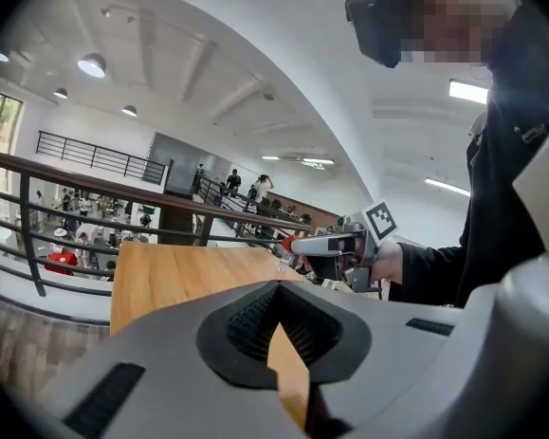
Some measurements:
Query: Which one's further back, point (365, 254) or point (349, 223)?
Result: Point (349, 223).
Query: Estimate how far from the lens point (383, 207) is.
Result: 0.214 meters.
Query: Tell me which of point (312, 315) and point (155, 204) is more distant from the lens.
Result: Point (155, 204).
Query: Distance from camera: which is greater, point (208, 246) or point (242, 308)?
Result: Point (208, 246).
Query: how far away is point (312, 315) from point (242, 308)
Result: 0.039 meters.
